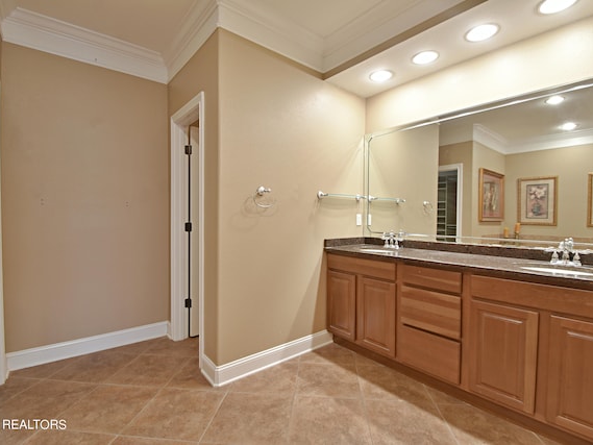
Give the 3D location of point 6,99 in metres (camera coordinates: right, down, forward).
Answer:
(-2.18, -0.93, 2.18)

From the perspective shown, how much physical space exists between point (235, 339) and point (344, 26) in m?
2.60

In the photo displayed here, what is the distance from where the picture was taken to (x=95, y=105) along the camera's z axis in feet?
8.25

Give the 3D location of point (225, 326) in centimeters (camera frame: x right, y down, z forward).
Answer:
(-50, 75, 200)

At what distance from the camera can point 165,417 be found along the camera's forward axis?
5.49 ft

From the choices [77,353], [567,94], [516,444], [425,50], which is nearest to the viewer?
[516,444]

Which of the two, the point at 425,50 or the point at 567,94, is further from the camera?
the point at 425,50

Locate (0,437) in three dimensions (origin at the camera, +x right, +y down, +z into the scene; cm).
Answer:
(-157, 115, 154)

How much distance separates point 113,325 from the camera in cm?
261

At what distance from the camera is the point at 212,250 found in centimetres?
203

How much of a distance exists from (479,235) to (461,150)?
0.72 metres

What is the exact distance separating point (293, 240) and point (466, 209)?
146 cm

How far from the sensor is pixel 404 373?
2096 mm

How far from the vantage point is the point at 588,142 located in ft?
5.53

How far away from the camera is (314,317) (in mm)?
2544

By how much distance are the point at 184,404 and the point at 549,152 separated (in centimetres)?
293

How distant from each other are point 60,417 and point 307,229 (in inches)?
79.0

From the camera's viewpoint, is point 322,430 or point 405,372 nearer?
point 322,430

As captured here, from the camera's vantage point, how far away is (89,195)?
251 centimetres

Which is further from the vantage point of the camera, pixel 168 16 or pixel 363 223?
pixel 363 223

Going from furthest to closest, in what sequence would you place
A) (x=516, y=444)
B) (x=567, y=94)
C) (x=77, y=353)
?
1. (x=77, y=353)
2. (x=567, y=94)
3. (x=516, y=444)

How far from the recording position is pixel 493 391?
5.14ft

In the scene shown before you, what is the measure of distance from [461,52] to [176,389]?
10.6 ft
